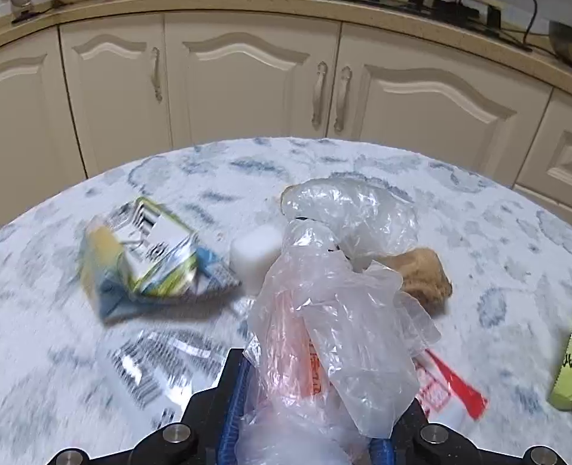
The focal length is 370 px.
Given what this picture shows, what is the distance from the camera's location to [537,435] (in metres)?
0.122

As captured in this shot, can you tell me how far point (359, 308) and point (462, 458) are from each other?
4.8 centimetres

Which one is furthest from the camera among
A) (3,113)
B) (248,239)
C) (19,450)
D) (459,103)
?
(3,113)

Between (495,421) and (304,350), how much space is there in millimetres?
106

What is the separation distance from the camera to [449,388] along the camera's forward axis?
14.3cm

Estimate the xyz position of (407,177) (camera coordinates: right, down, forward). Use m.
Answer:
(0.092, -0.043, 0.275)

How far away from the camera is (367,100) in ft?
2.256

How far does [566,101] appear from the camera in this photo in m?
0.516

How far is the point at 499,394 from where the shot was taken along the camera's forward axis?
0.141 m

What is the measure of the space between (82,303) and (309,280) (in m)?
0.128

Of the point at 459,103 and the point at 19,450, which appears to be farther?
the point at 459,103

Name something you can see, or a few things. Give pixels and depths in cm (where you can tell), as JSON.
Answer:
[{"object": "crumpled clear plastic bag", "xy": [325, 317]}, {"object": "round blue-patterned table", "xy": [2, 388], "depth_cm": 12.5}]

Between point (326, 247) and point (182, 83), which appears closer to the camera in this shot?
point (326, 247)

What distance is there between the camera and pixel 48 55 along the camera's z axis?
2.703 feet

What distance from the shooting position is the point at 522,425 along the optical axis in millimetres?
128

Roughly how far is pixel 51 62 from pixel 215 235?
1.020 metres

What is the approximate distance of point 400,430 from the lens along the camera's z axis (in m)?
0.077

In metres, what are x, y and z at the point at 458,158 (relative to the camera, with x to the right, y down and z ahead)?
(0.336, -0.153, 0.681)
